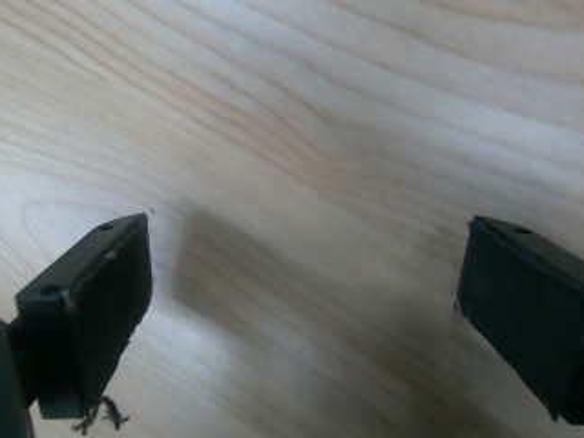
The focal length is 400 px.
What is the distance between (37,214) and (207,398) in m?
0.072

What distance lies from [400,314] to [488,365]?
26 mm

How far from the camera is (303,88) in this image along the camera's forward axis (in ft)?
0.356

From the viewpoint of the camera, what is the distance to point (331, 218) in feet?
0.355

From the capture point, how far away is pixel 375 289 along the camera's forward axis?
10.8 cm

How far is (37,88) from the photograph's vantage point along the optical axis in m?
0.111

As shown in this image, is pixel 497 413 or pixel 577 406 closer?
pixel 577 406

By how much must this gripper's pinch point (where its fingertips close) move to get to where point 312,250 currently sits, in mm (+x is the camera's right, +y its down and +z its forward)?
(4, 2, -4)

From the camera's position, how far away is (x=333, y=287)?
4.25 inches

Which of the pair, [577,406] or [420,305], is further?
[420,305]

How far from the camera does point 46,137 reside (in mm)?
111

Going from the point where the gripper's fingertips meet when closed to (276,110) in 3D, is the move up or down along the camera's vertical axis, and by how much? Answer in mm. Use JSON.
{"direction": "up", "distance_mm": 36}

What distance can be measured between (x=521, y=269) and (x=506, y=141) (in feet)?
0.148

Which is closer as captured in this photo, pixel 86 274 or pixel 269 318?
pixel 86 274

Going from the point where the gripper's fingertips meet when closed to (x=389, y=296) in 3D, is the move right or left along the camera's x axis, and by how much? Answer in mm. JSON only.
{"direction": "right", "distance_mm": 25}

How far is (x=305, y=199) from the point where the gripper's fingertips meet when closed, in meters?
0.013

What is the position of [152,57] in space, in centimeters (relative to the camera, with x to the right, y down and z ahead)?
(-4.0, -4.6, 11.0)

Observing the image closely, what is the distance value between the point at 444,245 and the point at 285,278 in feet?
0.140

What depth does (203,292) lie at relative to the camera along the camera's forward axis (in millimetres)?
109

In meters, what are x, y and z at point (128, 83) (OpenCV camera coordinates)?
(-0.047, -0.039, 0.110)

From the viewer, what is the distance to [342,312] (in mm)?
108

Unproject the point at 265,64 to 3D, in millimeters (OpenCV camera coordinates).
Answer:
(-7, -43, 109)

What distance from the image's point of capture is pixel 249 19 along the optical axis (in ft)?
0.359

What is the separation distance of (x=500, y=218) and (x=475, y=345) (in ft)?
0.112

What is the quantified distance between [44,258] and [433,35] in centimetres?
12.5
